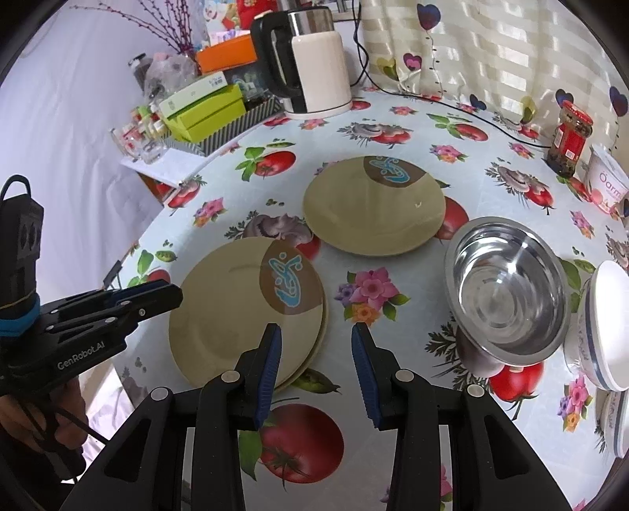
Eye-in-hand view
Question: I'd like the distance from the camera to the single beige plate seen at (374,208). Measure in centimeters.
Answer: 24.1cm

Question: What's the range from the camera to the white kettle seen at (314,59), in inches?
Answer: 11.9in

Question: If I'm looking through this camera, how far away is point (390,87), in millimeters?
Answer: 441mm

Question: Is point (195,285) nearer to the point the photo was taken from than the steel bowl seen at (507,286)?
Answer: no

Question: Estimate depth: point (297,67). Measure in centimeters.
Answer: 31.4cm

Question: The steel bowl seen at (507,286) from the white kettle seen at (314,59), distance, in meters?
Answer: 0.437m

